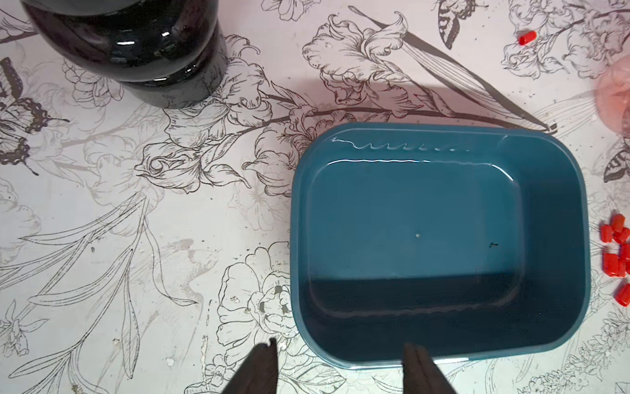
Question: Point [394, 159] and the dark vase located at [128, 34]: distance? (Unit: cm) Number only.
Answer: 21.7

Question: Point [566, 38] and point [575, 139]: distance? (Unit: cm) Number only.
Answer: 10.7

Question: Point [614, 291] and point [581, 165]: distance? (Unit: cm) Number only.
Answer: 13.4

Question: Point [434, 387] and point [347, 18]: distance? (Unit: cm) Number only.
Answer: 30.4

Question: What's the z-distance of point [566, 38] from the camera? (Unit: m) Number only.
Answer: 0.321

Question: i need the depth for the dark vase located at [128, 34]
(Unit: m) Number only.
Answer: 0.179

